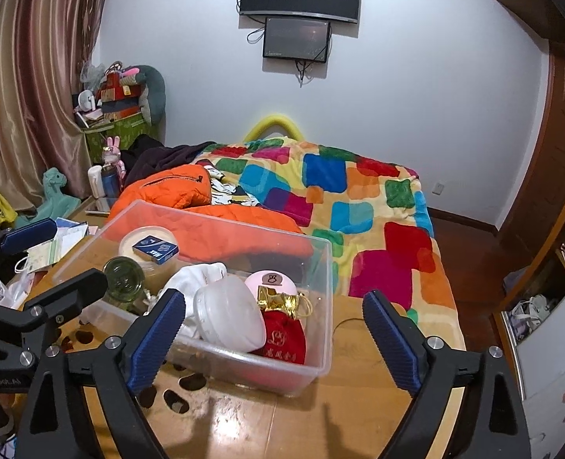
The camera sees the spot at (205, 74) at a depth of 137 centimetres.
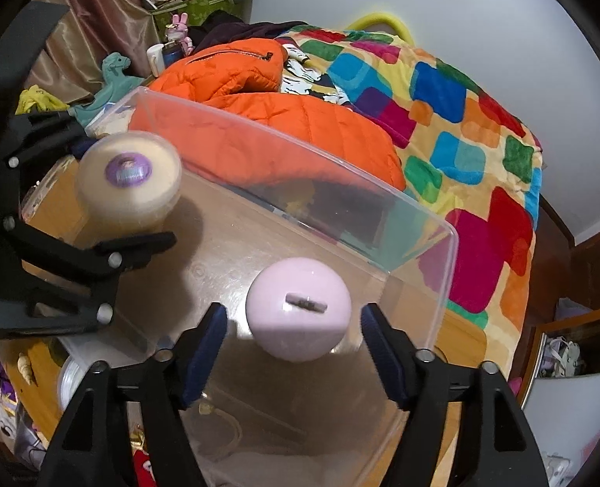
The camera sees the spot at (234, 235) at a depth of 18 centimetres.
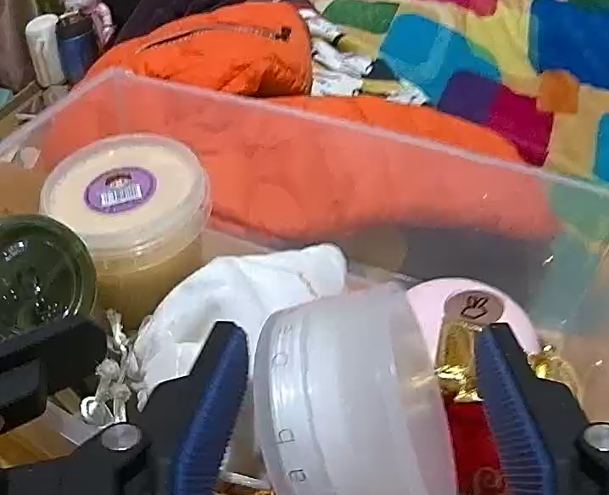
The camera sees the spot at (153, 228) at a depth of 18 centimetres.
